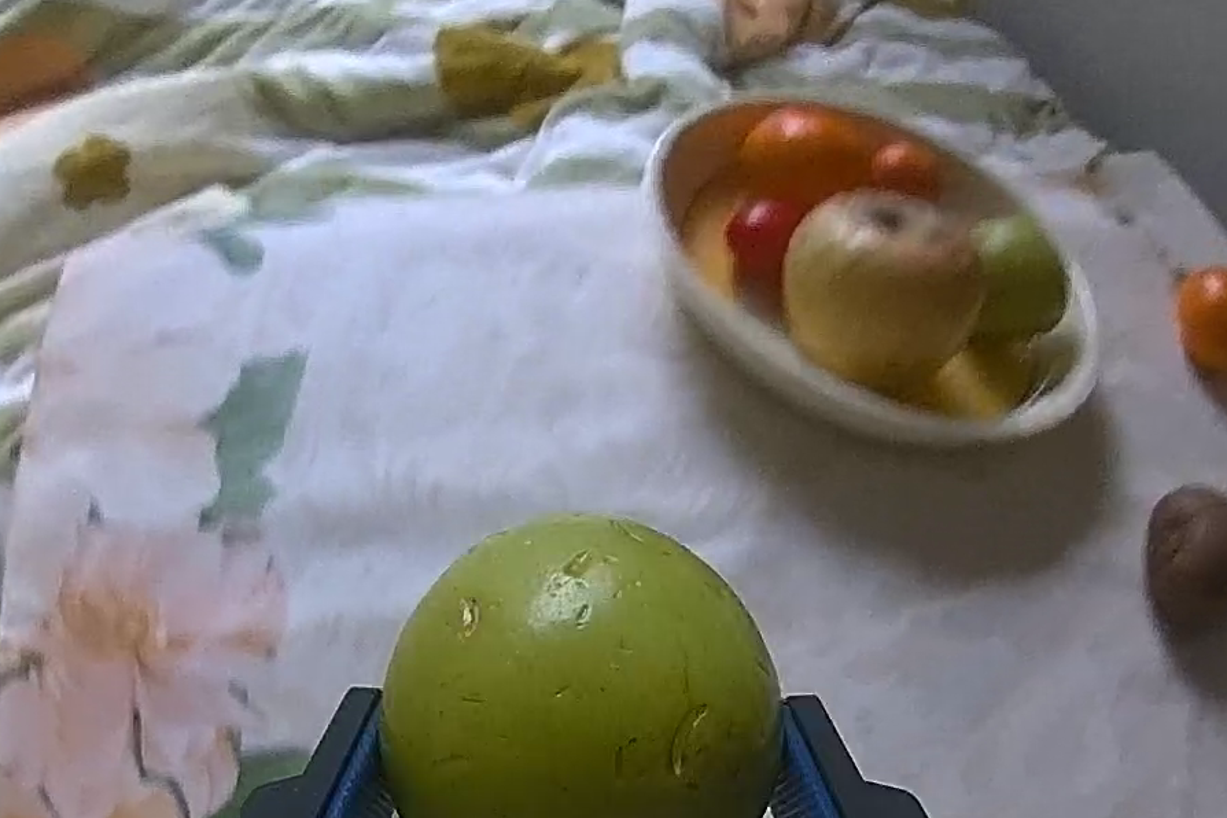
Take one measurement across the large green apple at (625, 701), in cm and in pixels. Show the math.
Actual size ≈ 5.0 cm
Endpoints: (380, 716), (779, 693)
Size in pixels = √((779 − 380)² + (716 − 693)²) = 400 px
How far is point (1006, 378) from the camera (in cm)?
31.4
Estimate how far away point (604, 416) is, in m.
0.284
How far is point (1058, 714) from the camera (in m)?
0.244
